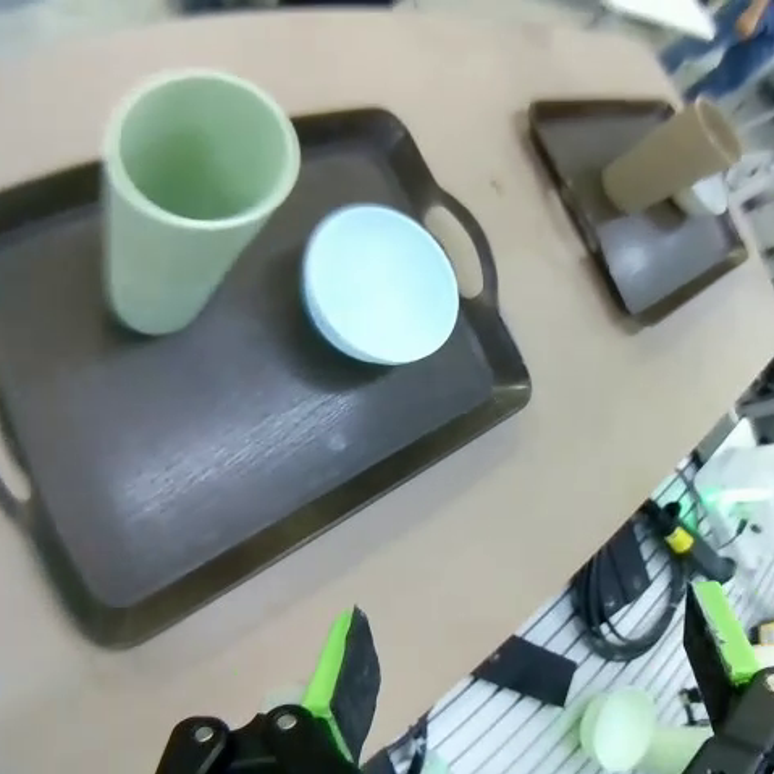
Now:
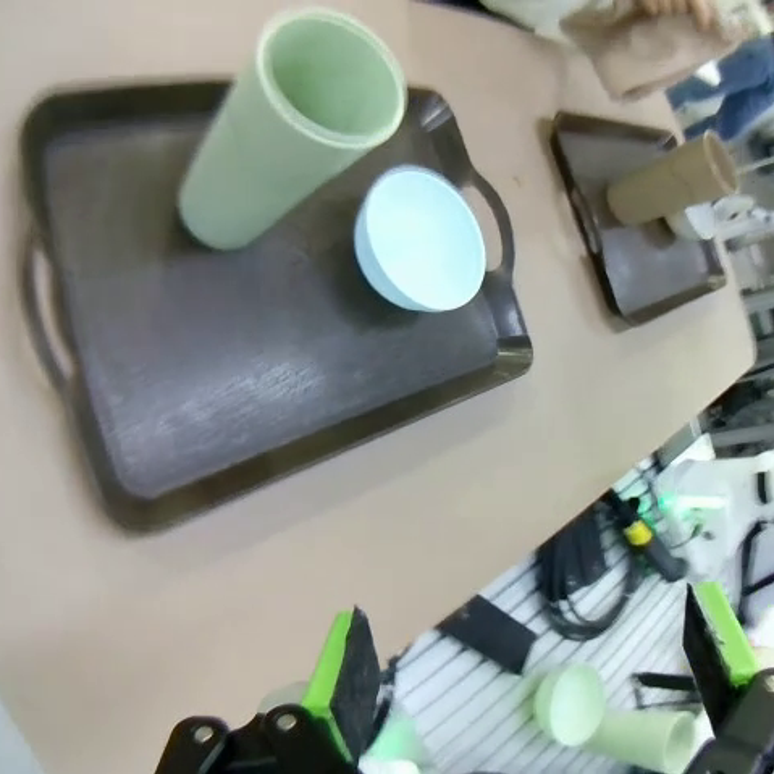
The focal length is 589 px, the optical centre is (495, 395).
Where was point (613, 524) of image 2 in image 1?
[652, 533]
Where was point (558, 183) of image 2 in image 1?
[544, 179]
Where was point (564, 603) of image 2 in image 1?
[604, 626]
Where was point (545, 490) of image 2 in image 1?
[562, 526]
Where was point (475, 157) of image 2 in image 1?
[438, 173]
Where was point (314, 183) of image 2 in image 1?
[219, 264]
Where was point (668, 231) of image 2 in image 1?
[676, 211]
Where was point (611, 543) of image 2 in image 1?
[651, 554]
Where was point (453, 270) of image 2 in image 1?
[422, 311]
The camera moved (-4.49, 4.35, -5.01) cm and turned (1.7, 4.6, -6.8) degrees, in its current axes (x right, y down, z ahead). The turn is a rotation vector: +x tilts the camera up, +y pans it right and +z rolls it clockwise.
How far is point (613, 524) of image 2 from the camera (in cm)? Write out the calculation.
Same point in image 1: (652, 533)
Lens distortion: too large to triangulate
Depth by eye ≈ 87.3 cm
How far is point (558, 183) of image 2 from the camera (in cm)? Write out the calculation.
Same point in image 1: (544, 179)
Lens distortion: too large to triangulate
Depth by eye ≈ 67.4 cm
